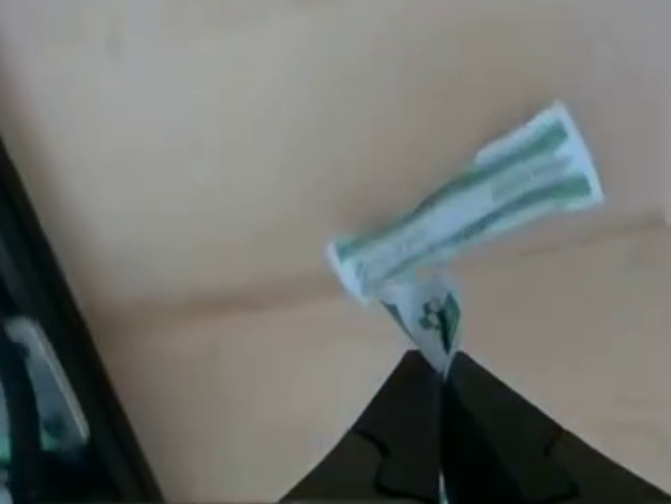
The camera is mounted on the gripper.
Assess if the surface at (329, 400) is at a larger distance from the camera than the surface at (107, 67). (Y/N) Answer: Y
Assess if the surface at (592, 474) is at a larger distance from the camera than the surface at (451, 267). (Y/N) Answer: N
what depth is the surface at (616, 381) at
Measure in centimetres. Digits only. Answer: 20.9
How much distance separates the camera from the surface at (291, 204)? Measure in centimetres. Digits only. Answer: 20.4
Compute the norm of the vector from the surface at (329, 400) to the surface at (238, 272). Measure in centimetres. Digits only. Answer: 5.9
